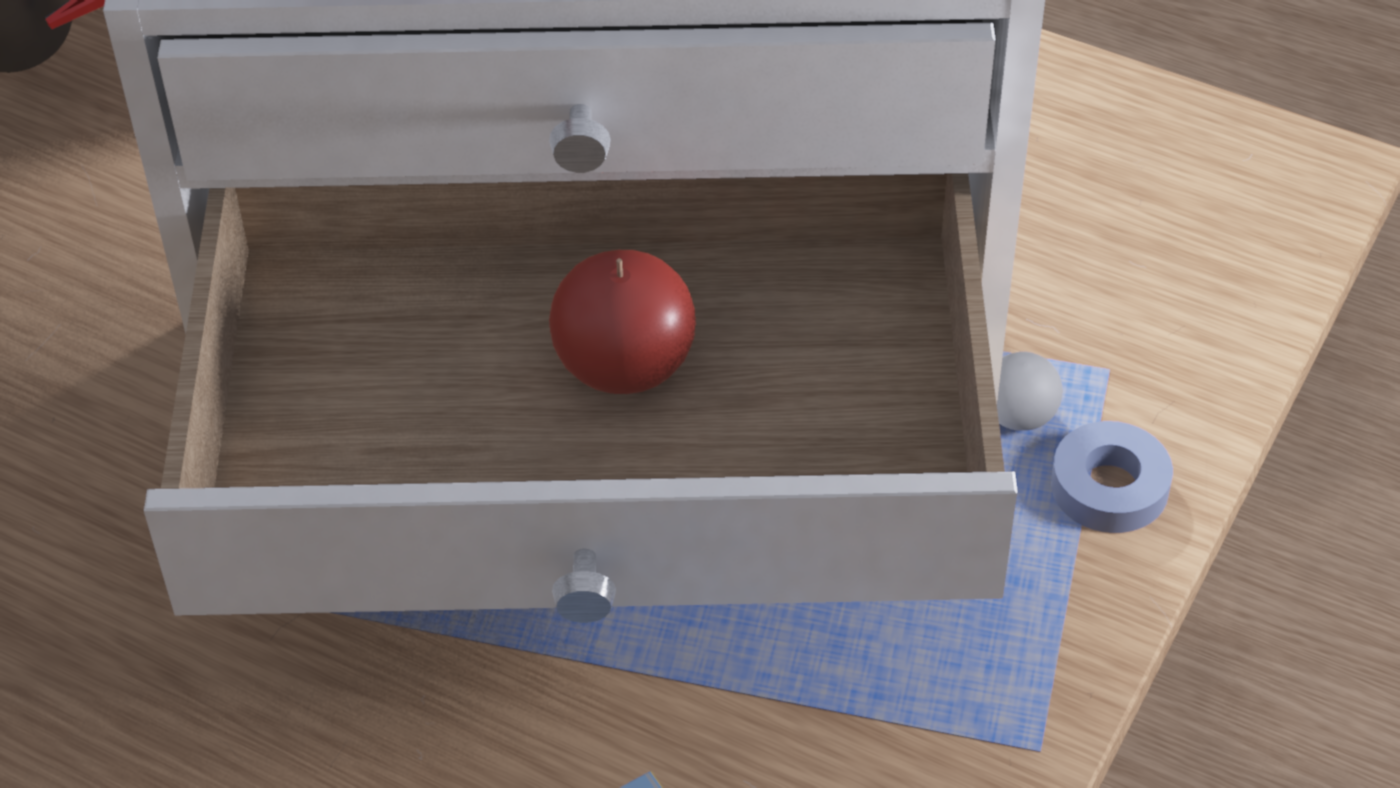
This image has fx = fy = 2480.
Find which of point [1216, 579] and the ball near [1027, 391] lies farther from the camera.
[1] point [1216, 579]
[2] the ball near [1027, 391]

[1]

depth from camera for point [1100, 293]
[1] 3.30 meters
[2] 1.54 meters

[2]

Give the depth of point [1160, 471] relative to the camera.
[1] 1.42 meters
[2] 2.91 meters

[1]

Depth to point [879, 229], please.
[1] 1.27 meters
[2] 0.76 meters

[1]

